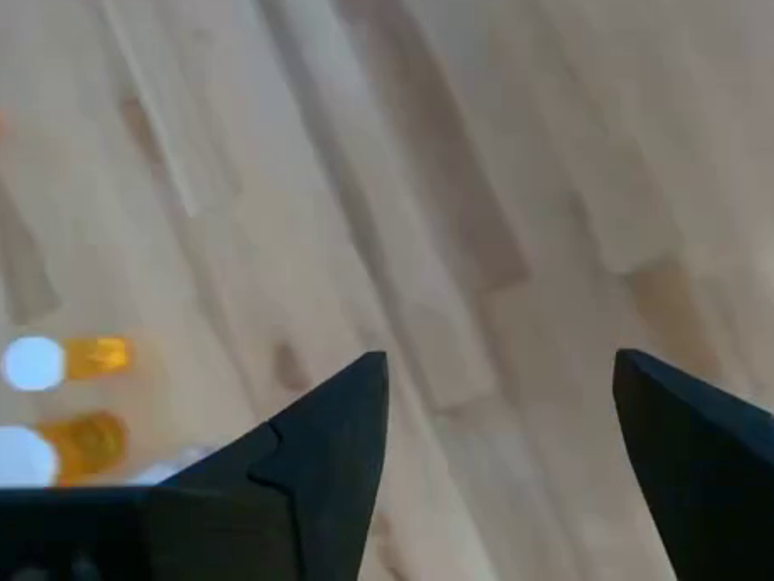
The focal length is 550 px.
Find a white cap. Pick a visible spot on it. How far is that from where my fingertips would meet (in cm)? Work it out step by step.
Where the fingertips would meet: pixel (509, 372), depth ≈ 10.9 cm
White cap: pixel (34, 356), depth ≈ 26.7 cm
Ahead = object depth - fingertip depth = 26.7 - 10.9 = 15.8 cm
Right of the fingertips ≈ -21.9 cm
Down from the fingertips ≈ 2.0 cm
Total distance = √(ahead² + right² + down²) = √(15.8² + (-21.9)² + 2.0²) = 27.1 cm
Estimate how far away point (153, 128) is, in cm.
33.0
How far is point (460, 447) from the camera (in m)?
0.31
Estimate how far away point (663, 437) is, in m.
0.09
